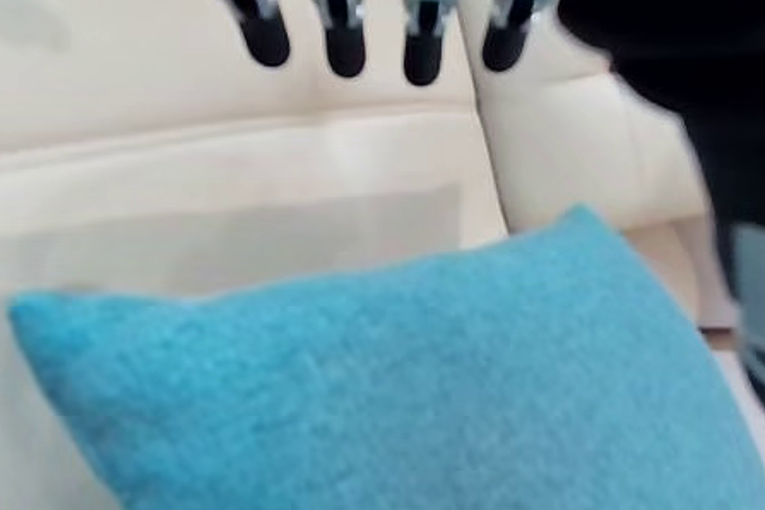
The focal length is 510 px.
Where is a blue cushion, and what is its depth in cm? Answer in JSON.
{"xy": [418, 418], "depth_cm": 12.3}
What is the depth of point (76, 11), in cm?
24.8
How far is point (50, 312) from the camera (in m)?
0.184
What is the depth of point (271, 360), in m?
0.127
